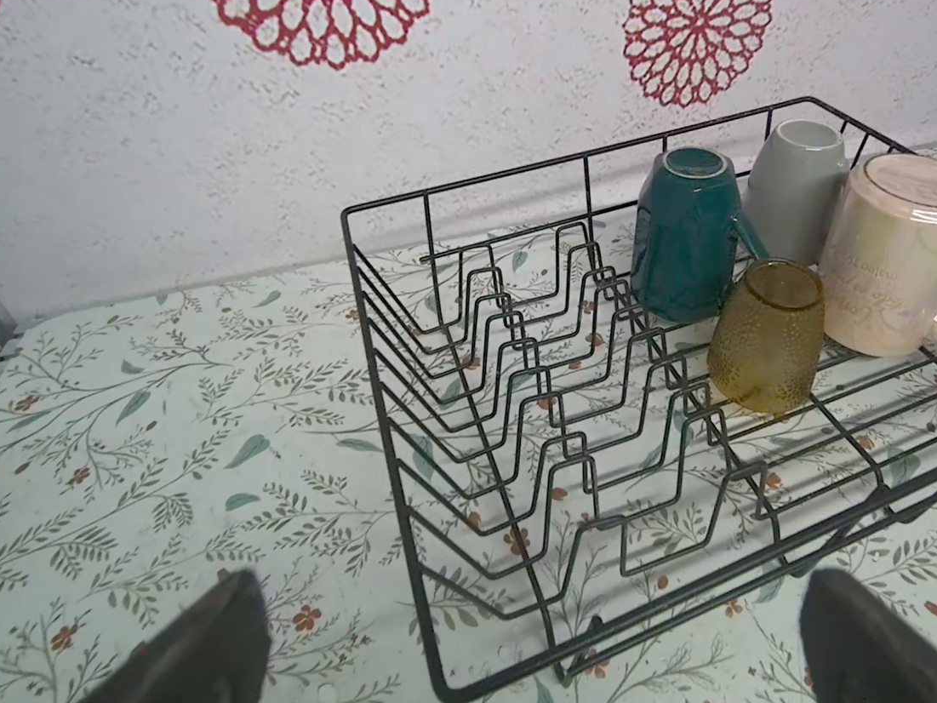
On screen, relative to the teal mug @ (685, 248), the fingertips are lower.
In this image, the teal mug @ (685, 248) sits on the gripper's right.
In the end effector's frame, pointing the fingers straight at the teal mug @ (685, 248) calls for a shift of 9.8 cm to the right and 8.5 cm down.
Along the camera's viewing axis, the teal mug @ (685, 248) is 42.0 cm out.
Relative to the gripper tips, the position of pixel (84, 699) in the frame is lower.
